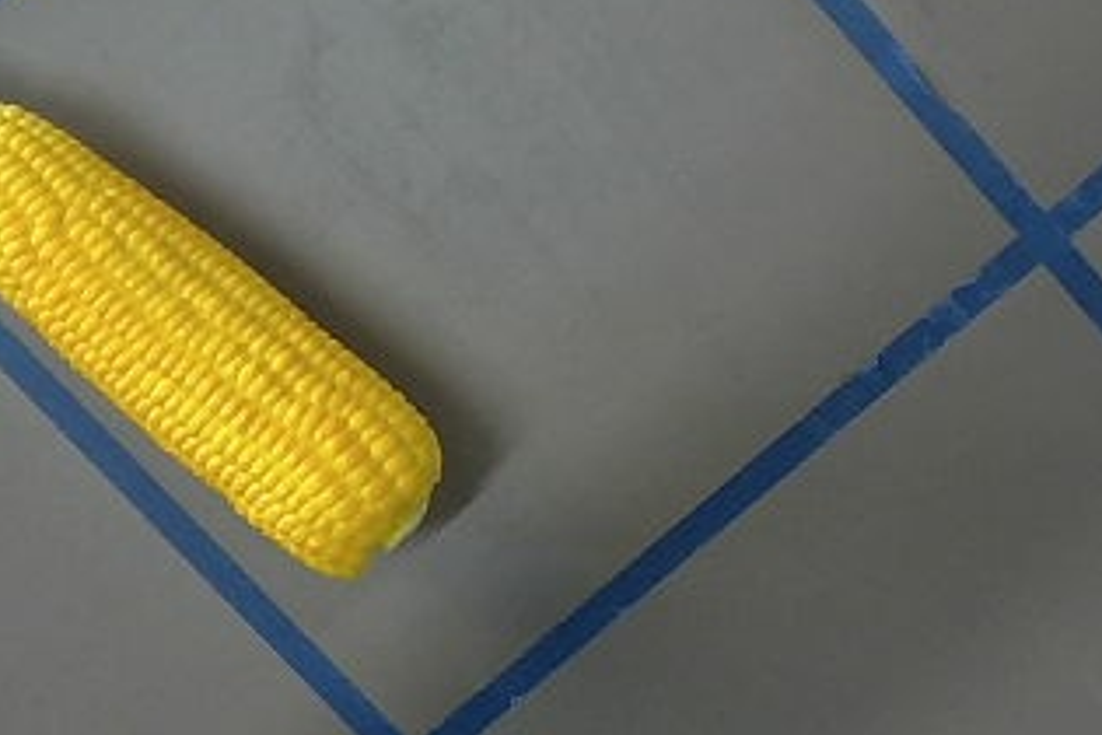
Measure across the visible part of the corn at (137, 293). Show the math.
True size ≈ 4.6 cm
Edge pixels: (76, 368), (194, 225)
Apparent size = √((194 - 76)² + (368 - 225)²) = 185 px
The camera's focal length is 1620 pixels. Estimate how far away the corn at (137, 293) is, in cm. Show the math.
Distance = focal length × true size / apparent size = 1620 × 4.6 / 185 = 40.3 cm
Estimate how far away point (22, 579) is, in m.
0.460
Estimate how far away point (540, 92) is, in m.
0.438
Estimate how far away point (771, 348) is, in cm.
44.8
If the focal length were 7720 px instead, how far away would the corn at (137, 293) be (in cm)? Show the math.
Distance = focal length × true size / apparent size = 7720 × 4.6 / 185 = 192.0 cm
